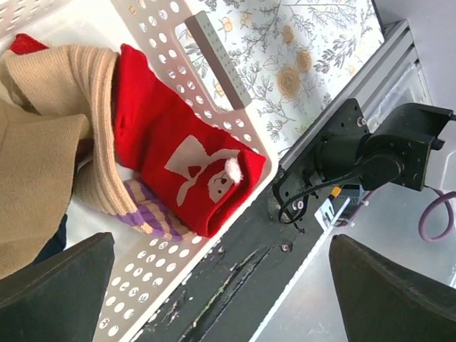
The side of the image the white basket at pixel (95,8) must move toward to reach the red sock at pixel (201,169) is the right.
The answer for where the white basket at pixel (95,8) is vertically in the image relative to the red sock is up.
